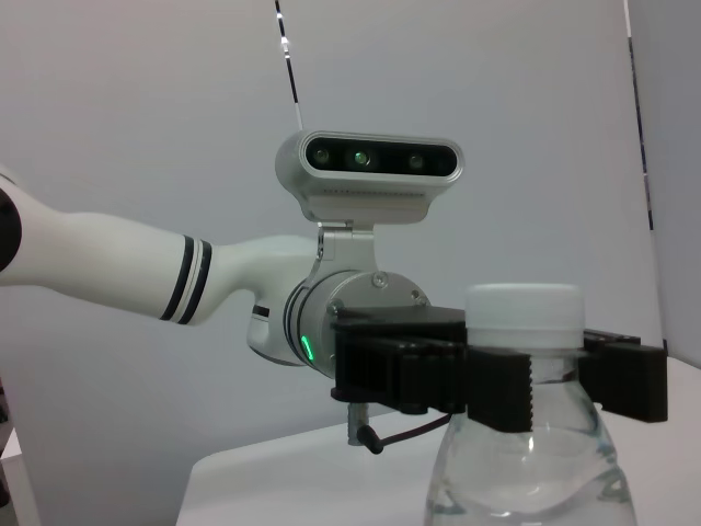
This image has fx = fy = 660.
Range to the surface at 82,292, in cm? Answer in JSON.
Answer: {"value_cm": 44.6}
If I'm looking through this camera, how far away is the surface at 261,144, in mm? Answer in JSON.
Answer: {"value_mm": 770}
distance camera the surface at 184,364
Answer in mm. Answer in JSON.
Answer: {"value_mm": 795}
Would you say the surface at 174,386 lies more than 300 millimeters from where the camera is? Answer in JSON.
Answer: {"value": true}
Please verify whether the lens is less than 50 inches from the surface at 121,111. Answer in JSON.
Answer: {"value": true}
